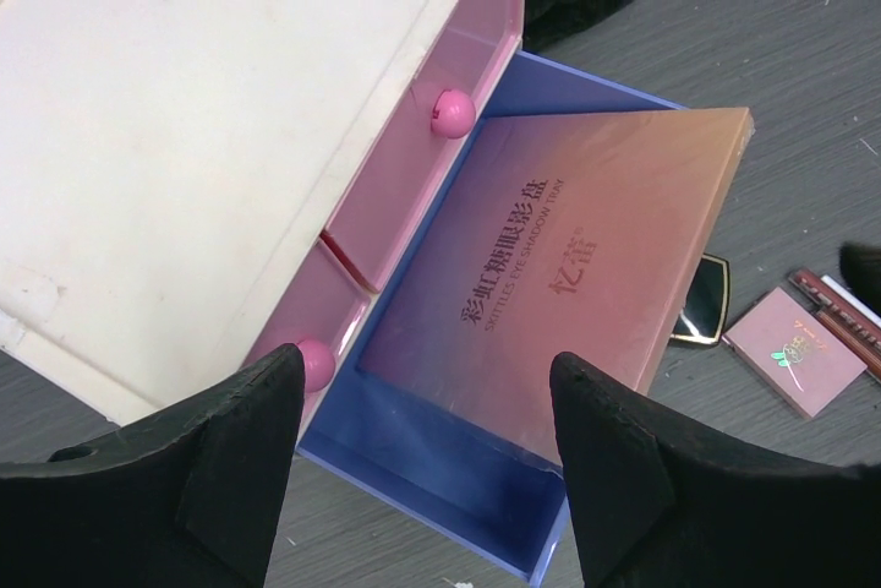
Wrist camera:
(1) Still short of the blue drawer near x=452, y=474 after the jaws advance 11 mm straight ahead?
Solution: yes
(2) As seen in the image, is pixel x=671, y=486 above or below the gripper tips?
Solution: Pixel x=671, y=486 appears below the gripper tips in the image.
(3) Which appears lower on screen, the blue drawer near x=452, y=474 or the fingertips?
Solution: In the frame, the blue drawer near x=452, y=474 appears lower than the fingertips.
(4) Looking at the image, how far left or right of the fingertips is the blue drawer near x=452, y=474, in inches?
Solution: Probably 0.5 in to the right.
